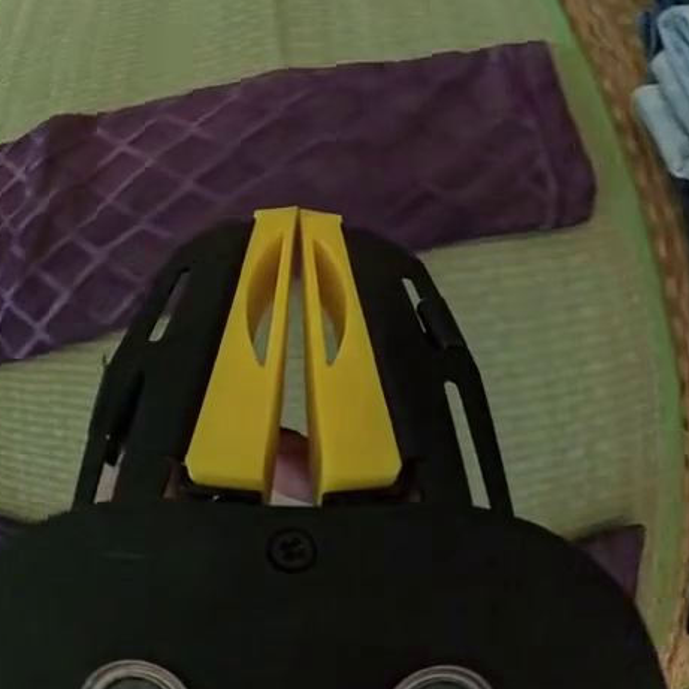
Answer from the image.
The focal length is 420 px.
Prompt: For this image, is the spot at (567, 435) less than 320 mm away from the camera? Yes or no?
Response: yes

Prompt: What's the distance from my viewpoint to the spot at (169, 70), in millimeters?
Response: Looks like 248 mm.

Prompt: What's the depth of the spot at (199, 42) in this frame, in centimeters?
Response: It's roughly 24.8 cm from the lens.

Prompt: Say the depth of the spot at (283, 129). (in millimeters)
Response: Roughly 229 mm.

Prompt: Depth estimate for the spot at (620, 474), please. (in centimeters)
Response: Looks like 21.5 cm.

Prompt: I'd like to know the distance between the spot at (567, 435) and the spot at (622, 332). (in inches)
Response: Looks like 2.6 in.

